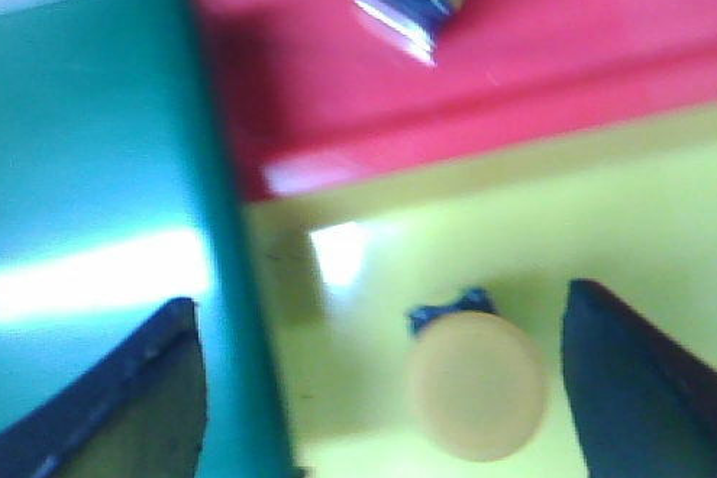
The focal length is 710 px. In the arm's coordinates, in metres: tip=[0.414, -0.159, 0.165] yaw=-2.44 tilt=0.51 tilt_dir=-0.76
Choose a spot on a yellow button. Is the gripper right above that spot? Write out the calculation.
Yellow button: pixel (477, 380)
Where the gripper would land: (417, 295)
Offset right in the image: about 0.017 m
Offset up in the image: about -0.018 m
Image right, in the arm's axes = (cos(yaw), sin(yaw)) = (cos(-2.44), sin(-2.44)) = (-0.764, -0.645)
Image up, in the arm's axes = (-sin(yaw), cos(yaw)) = (0.645, -0.764)
Move = offset right * image right + offset up * image up = 0.017 * (-0.764, -0.645) + (-0.018) * (0.645, -0.764) = (-0.025, 0.003) m
Target = tip + move = (0.414, -0.159) + (-0.025, 0.003) = (0.389, -0.156) m
Distance to move = sqrt((-0.025)^2 + 0.003^2) = 0.025 m
Lined up (within 0.02 m)? 0.025 >= 0.02, so no
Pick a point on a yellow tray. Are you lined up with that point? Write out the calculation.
Yellow tray: pixel (703, 213)
Where the gripper would land: (417, 295)
Offset right in the image: about 0.104 m
Offset up in the image: about 0.027 m
Image right, in the arm's axes = (cos(yaw), sin(yaw)) = (cos(-2.44), sin(-2.44)) = (-0.764, -0.645)
Image up, in the arm's axes = (-sin(yaw), cos(yaw)) = (0.645, -0.764)
Move = offset right * image right + offset up * image up = 0.104 * (-0.764, -0.645) + 0.027 * (0.645, -0.764) = (-0.062, -0.088) m
Target = tip + move = (0.414, -0.159) + (-0.062, -0.088) = (0.352, -0.247) m
Distance to move = sqrt((-0.062)^2 + (-0.088)^2) = 0.108 m
Lined up (within 0.02 m)? 0.108 >= 0.02, so no
